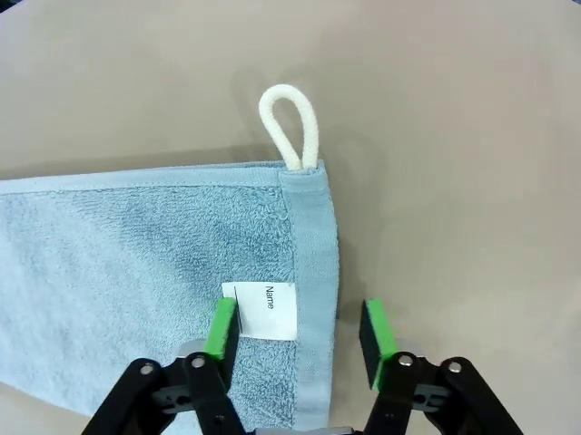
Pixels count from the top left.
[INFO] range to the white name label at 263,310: 15.1 cm
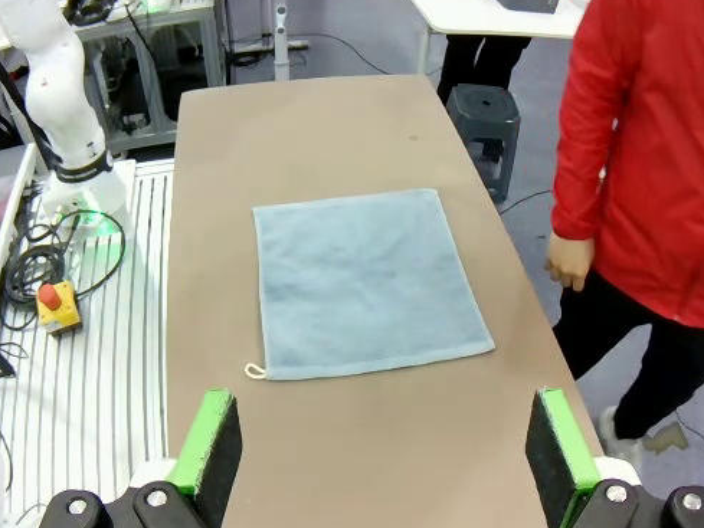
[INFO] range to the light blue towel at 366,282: 83.3 cm
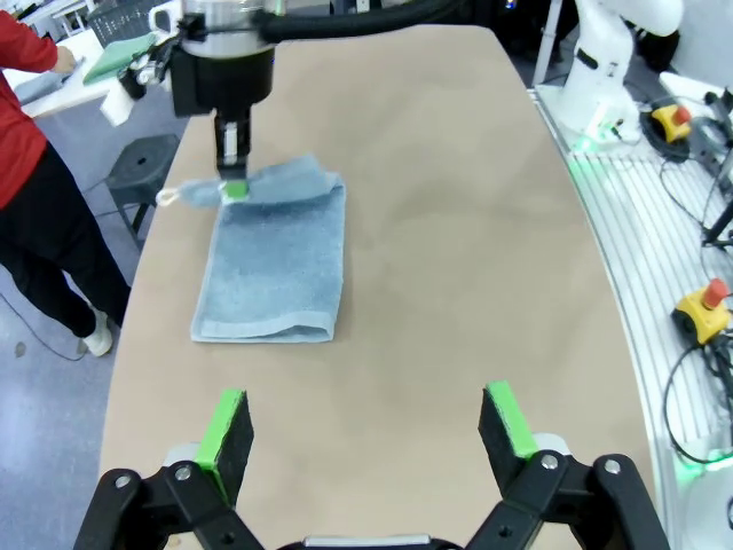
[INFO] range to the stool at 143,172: 124.5 cm
